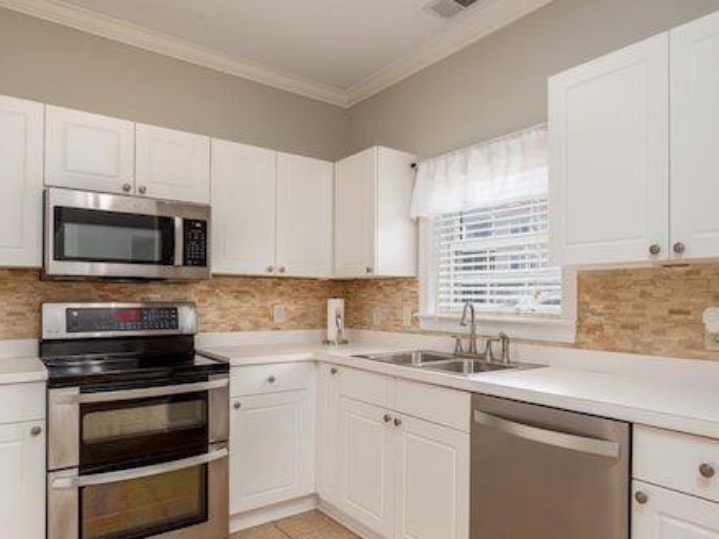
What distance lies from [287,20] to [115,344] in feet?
6.34

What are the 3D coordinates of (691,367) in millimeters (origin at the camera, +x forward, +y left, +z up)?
(1718, -1205, -356)

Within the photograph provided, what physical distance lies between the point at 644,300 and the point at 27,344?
2.85 meters

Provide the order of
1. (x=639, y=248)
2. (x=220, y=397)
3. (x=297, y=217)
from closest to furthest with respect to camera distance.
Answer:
(x=639, y=248), (x=220, y=397), (x=297, y=217)

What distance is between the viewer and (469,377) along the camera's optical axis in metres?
1.87

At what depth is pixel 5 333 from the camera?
2.56 metres

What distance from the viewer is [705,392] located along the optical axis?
1.58m

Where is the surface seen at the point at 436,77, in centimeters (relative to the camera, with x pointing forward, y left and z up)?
(302, -47, 114)

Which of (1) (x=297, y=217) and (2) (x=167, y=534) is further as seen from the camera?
(1) (x=297, y=217)

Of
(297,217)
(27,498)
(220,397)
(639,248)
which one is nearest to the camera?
(639,248)

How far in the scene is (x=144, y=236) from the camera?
258 centimetres

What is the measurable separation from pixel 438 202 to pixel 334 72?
4.04ft

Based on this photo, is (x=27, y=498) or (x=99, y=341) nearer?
(x=27, y=498)

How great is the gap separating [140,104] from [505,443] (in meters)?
2.66

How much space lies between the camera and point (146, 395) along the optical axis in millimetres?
2280

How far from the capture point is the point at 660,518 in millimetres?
1287

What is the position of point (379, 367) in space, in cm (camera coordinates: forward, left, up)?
(232, -10, -46)

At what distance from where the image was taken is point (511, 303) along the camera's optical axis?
8.22ft

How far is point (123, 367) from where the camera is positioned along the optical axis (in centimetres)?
235

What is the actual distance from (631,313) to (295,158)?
2.14m

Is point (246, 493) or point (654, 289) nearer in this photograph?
point (654, 289)

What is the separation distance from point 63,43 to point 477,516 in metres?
3.03

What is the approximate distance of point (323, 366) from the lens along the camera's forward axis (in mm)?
2793
